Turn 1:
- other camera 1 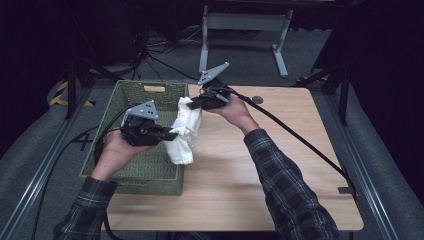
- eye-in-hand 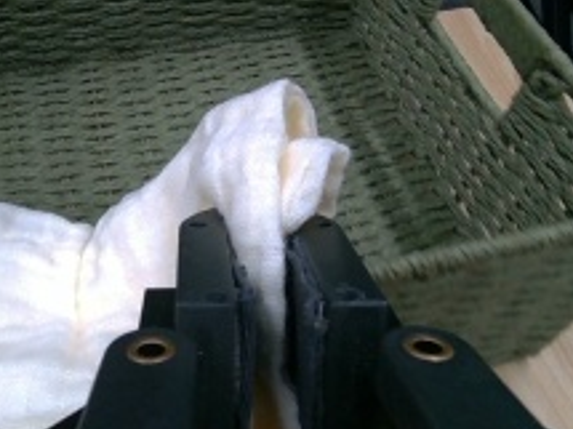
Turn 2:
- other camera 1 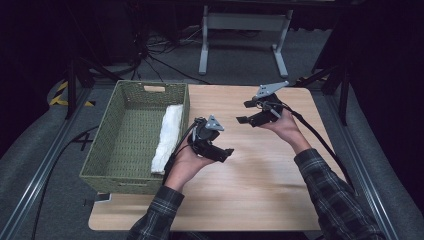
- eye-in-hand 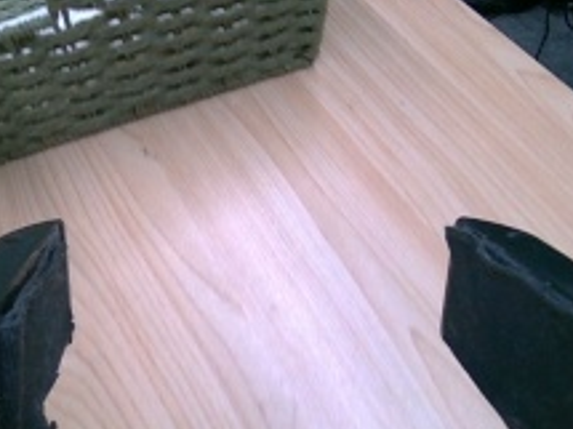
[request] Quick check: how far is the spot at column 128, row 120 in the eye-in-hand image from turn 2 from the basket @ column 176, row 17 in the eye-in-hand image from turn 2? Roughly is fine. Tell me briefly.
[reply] They're about 6 cm apart.
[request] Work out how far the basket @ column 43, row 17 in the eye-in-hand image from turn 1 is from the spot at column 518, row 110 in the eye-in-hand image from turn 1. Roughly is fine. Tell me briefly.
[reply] It's about 28 cm.
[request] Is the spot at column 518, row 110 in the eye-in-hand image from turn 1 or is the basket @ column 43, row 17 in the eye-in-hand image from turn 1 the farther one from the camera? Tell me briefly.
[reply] The basket @ column 43, row 17 in the eye-in-hand image from turn 1 is farther.
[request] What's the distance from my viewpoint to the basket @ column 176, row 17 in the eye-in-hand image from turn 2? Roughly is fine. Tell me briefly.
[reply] Close to 27 cm.
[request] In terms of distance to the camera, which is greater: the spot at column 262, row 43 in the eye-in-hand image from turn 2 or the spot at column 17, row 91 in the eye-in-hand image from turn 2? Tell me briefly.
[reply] Looks like the spot at column 262, row 43 in the eye-in-hand image from turn 2.
